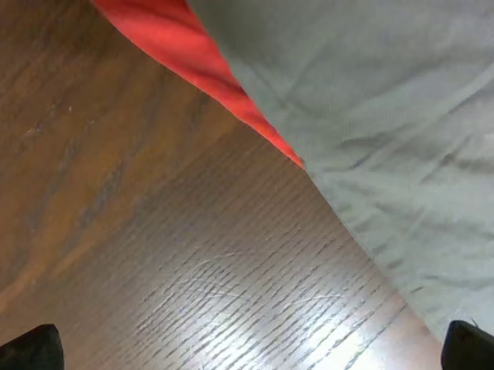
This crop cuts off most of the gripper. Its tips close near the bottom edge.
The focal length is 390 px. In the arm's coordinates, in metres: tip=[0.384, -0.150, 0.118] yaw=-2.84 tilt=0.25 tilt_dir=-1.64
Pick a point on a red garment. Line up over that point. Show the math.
Red garment: pixel (159, 23)
Going straight down, the gripper lands at: (229, 232)
Offset right in the image: about -0.034 m
Offset up in the image: about 0.106 m
Image right, in the arm's axes = (cos(yaw), sin(yaw)) = (cos(-2.84), sin(-2.84)) = (-0.955, -0.297)
Image up, in the arm's axes = (-sin(yaw), cos(yaw)) = (0.297, -0.955)
Move = offset right * image right + offset up * image up = -0.034 * (-0.955, -0.297) + 0.106 * (0.297, -0.955) = (0.064, -0.091) m
Goal = tip + move = (0.384, -0.150) + (0.064, -0.091) = (0.448, -0.241) m
Distance to move = sqrt(0.064^2 + (-0.091)^2) = 0.111 m
Lined up to begin with (within 0.02 m)? 0.111 >= 0.02, so no
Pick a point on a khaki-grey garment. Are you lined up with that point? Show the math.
Khaki-grey garment: pixel (448, 105)
Going straight down, the gripper lands at: (229, 232)
Offset right in the image: about 0.109 m
Offset up in the image: about 0.070 m
Image right, in the arm's axes = (cos(yaw), sin(yaw)) = (cos(-2.84), sin(-2.84)) = (-0.955, -0.297)
Image up, in the arm's axes = (-sin(yaw), cos(yaw)) = (0.297, -0.955)
Move = offset right * image right + offset up * image up = 0.109 * (-0.955, -0.297) + 0.070 * (0.297, -0.955) = (-0.083, -0.099) m
Goal = tip + move = (0.384, -0.150) + (-0.083, -0.099) = (0.301, -0.249) m
Distance to move = sqrt((-0.083)^2 + (-0.099)^2) = 0.129 m
Lined up (within 0.02 m)? 0.129 >= 0.02, so no
